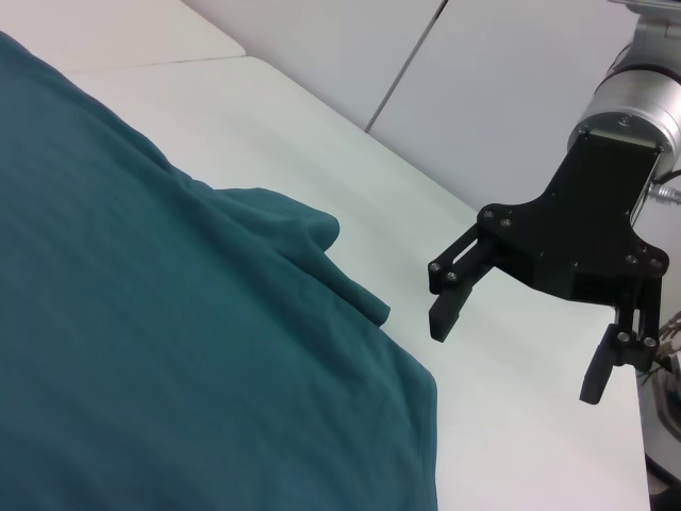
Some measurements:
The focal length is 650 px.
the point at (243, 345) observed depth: 39.3 centimeters
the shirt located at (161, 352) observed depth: 35.7 centimeters
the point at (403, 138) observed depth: 84.4 centimeters
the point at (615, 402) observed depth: 59.8 centimeters
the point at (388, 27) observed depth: 80.4 centimeters
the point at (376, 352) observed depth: 44.8 centimeters
